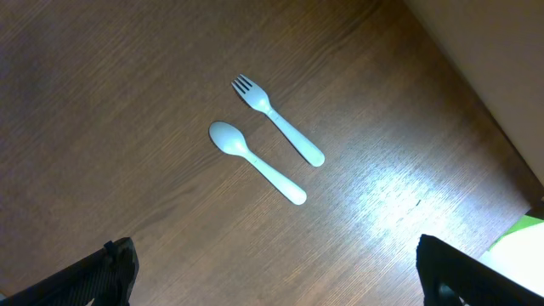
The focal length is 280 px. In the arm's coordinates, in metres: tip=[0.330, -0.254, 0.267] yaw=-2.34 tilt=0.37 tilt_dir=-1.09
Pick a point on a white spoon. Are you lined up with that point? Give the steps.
White spoon: pixel (227, 137)
Going straight down, the gripper lands at: (245, 162)
Error right in the image ≈ -0.023 m
Error up in the image ≈ 0.035 m
Image right, in the arm's axes = (cos(yaw), sin(yaw)) = (cos(-2.34), sin(-2.34)) = (-0.696, -0.718)
Image up, in the arm's axes = (-sin(yaw), cos(yaw)) = (0.718, -0.696)
Move = error right × image right + error up × image up = -0.023 × (-0.696, -0.718) + 0.035 × (0.718, -0.696) = (0.041, -0.008) m
Goal = tip + move = (0.330, -0.254) + (0.041, -0.008) = (0.371, -0.262) m
Length of the move = √(0.041² + (-0.008)²) = 0.042 m
Lined up (within 0.02 m)? 0.042 ≥ 0.02, so no
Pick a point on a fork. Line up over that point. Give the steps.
Fork: pixel (248, 89)
Going straight down, the gripper lands at: (245, 162)
Error right in the image ≈ 0.004 m
Error up in the image ≈ 0.095 m
Image right, in the arm's axes = (cos(yaw), sin(yaw)) = (cos(-2.34), sin(-2.34)) = (-0.696, -0.718)
Image up, in the arm's axes = (-sin(yaw), cos(yaw)) = (0.718, -0.696)
Move = error right × image right + error up × image up = 0.004 × (-0.696, -0.718) + 0.095 × (0.718, -0.696) = (0.065, -0.069) m
Goal = tip + move = (0.330, -0.254) + (0.065, -0.069) = (0.395, -0.323) m
Length of the move = √(0.065² + (-0.069)²) = 0.095 m
Lined up before the move (within 0.02 m)? 0.095 ≥ 0.02, so no
